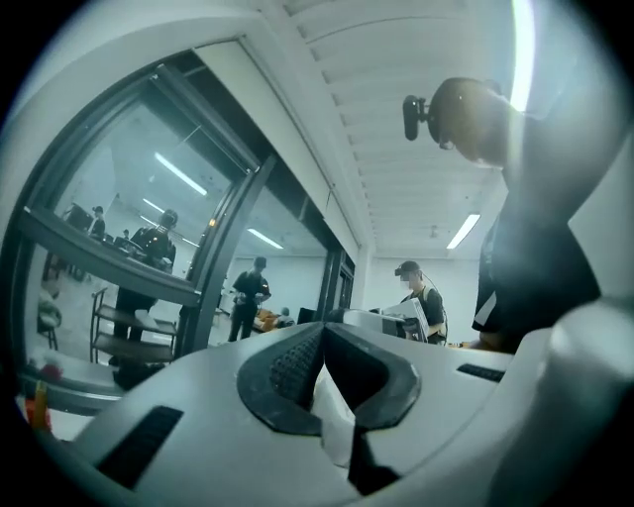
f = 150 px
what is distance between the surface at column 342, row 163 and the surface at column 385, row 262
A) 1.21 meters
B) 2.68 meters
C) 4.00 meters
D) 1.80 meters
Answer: B)
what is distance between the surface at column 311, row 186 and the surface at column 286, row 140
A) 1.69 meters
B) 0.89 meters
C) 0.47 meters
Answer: C)
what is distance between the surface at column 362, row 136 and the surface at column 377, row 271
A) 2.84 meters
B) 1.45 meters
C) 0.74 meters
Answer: A)
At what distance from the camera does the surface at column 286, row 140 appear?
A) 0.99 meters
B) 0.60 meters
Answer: A)
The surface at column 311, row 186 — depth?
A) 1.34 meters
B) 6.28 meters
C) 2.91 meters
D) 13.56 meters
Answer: A)
